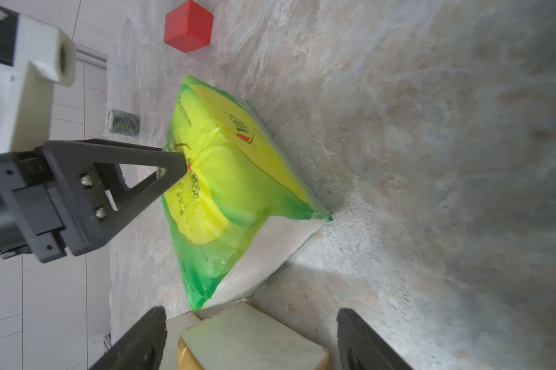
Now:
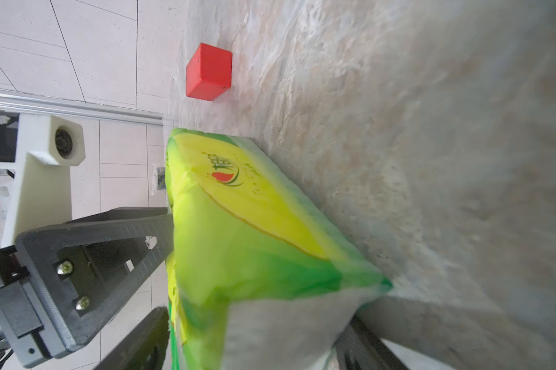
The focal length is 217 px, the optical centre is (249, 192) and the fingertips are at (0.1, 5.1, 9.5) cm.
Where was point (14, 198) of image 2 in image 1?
[13, 104]
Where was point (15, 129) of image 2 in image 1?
[13, 29]
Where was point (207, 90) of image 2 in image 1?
[187, 42]
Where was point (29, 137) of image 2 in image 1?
[31, 44]
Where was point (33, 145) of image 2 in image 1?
[37, 54]
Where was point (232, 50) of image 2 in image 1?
[213, 13]
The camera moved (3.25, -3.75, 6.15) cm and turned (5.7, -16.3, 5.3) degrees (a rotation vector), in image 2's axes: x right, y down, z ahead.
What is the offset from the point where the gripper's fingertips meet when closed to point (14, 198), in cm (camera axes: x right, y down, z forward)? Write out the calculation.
Same point in image 1: (13, 104)
Lens distortion: small
Corrected for the turn = (13, 104) rotated by (-5.7, 16.3, -5.3) degrees = (118, 158)
Shift in x = 118 - 14 = 104 px
Pixels from centre = 118 - 249 = -131 px
Depth = (focal length * move right - pixels from centre * move ahead) / shift = (217 * 3.25 - (-131) * 6.15) / 104 = (705.25 - (-805.65)) / 104 = 1510.9 / 104 = 14.5 cm
Right of the camera = (x - centre x) * depth / focal length = (14 - 249) * 14.5 / 217 = -15.7 cm
Down from the camera = (y - centre y) * depth / focal length = (198 - 192) * 14.5 / 217 = 0.4 cm
From the fingertips = (right, down, depth) - fingertips = (-15.7, 0.4, 14.5) - (0.1, 5.1, 9.5) = (-15.8, -4.7, 5.0) cm
Between the fingers? no
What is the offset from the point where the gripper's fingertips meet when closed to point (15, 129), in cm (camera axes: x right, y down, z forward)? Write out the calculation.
Same point in image 1: (13, 29)
Lens distortion: small
Corrected for the turn = (13, 29) rotated by (-5.7, 16.3, -5.3) degrees = (117, 104)
Shift in x = 117 - 15 = 102 px
Pixels from centre = 117 - 249 = -132 px
Depth = (focal length * move right - pixels from centre * move ahead) / shift = (217 * 3.25 - (-132) * 6.15) / 102 = (705.25 - (-811.8)) / 102 = 1517.05 / 102 = 14.9 cm
Right of the camera ≈ -16.1 cm
Down from the camera ≈ -4.1 cm
From the fingertips = (right, down, depth) - fingertips = (-16.1, -4.1, 14.9) - (0.1, 5.1, 9.5) = (-16.2, -9.2, 5.4) cm
Between the fingers? no
